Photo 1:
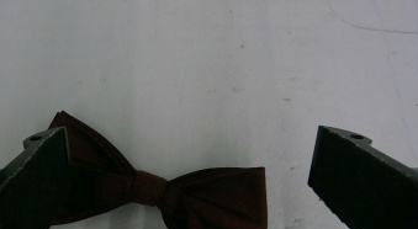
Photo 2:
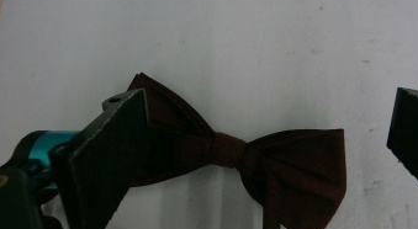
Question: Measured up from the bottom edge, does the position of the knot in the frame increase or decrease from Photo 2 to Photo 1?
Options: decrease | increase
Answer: decrease

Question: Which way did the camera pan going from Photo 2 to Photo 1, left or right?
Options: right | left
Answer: right

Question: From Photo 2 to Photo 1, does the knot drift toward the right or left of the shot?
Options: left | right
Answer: left

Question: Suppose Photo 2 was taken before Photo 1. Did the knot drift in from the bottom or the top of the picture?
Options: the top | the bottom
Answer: the top

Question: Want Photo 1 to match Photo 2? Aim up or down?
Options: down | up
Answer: down

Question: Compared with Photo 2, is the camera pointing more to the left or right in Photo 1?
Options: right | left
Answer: right

